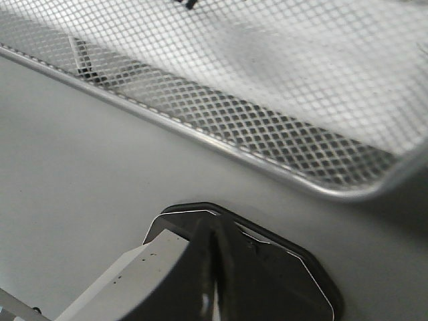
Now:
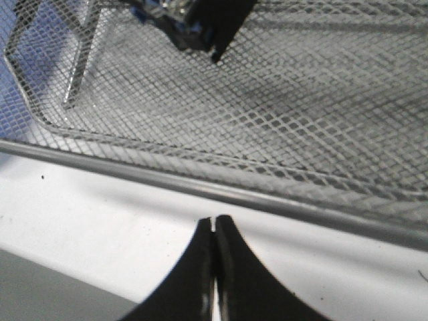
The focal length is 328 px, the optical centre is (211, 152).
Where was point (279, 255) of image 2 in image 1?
[307, 35]
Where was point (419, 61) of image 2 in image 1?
out of view
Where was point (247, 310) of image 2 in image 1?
on the gripper
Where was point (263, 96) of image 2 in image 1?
out of view
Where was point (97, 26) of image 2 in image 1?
out of view
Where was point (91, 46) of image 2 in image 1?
out of view
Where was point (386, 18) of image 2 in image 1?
out of view
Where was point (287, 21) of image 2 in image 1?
out of view
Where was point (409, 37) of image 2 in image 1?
out of view
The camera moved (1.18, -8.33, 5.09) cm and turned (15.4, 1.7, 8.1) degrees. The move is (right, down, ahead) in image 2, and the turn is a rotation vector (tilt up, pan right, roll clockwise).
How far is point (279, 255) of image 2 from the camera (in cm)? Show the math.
Same point in image 1: (307, 35)
Lens distortion: small
With the camera's turn undone = (307, 35) rotated by (-15.4, -1.7, -8.1) degrees = (281, 117)
Shift in y = 117 - 255 = -138 px
Pixels from centre = 117 - 152 = -35 px
Depth = (focal length · move down - pixels from centre · move ahead) / shift = (328 · (-8.33) - (-35) · 5.09) / (-138) = (-2732.24 - (-178.15)) / (-138) = -2554.09 / (-138) = 18.5 cm
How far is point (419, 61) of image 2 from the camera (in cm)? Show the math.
Same point in image 1: out of view, so can't triangulate
Estimated depth ≈ 19.6 cm
